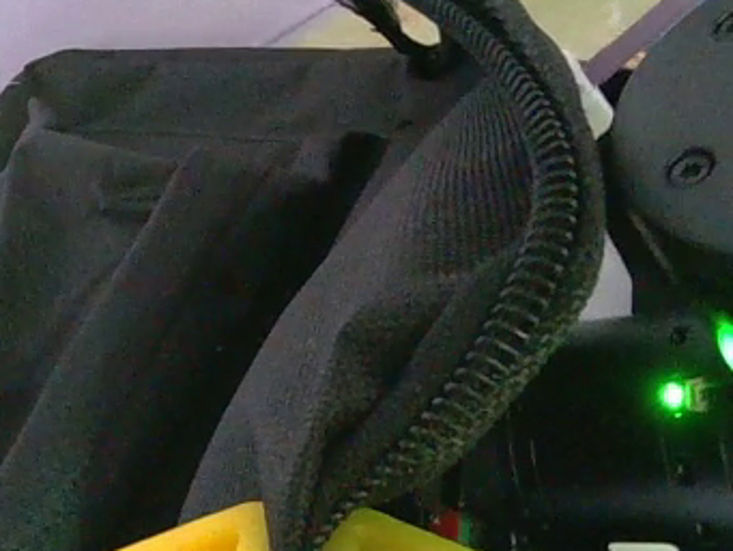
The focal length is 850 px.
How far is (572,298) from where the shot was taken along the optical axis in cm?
8.7

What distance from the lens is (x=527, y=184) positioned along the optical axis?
0.325 feet

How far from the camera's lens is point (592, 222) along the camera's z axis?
9.1 centimetres

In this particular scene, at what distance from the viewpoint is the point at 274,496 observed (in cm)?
8.3

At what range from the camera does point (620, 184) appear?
0.405 feet

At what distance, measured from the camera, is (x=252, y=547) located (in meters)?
0.08

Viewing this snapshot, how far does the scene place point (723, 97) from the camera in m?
0.12

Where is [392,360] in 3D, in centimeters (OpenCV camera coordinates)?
(0.3, 0.9, 9.2)

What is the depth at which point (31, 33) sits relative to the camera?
0.44 metres

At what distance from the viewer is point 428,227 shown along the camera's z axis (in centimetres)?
10.6

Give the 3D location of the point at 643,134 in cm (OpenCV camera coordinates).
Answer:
(4.0, -2.1, 12.5)

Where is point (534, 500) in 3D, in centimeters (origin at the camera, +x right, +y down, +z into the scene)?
(3.4, 4.7, 18.3)
